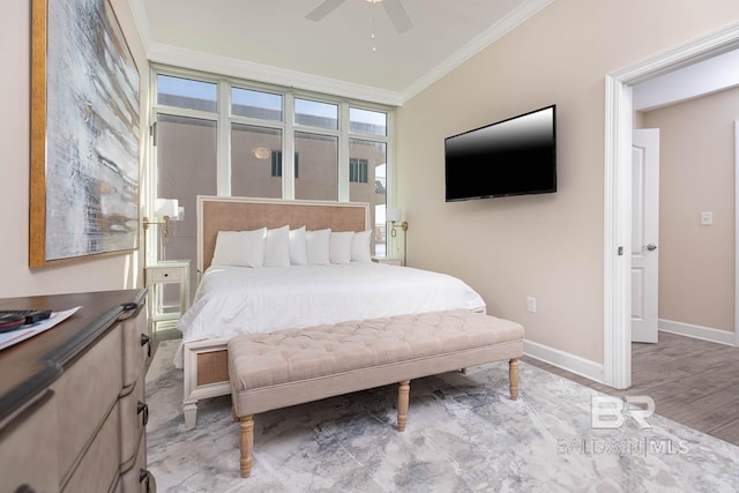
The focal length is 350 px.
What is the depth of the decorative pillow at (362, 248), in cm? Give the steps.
Edge pixels: (361, 231), (361, 262)
True span ~ 36.9 cm
Span in the image = 262 - 231 = 31 px
Depth = focal length * true span / span in the image = 350 * 36.9 / 31 = 416.6 cm
